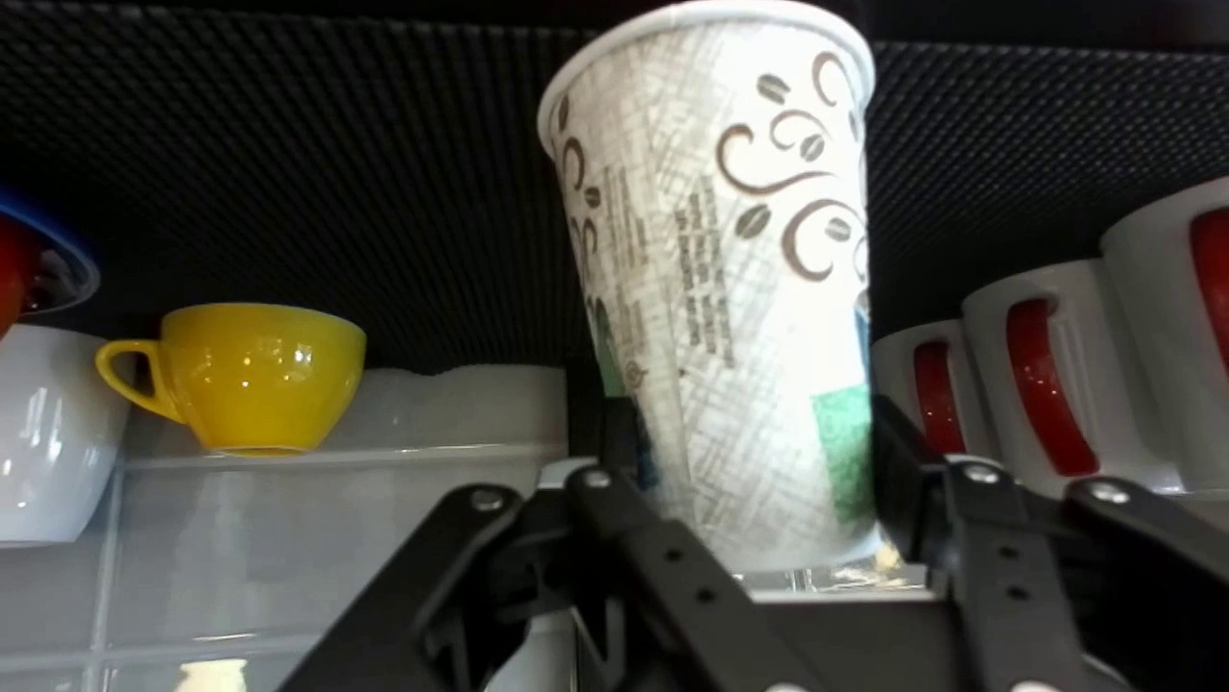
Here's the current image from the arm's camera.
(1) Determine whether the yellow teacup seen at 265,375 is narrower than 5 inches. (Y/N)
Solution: Y
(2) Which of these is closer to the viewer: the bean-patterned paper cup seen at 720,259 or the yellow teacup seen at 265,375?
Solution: the bean-patterned paper cup
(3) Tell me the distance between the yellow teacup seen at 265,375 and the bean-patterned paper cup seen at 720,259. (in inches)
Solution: 10.3 inches
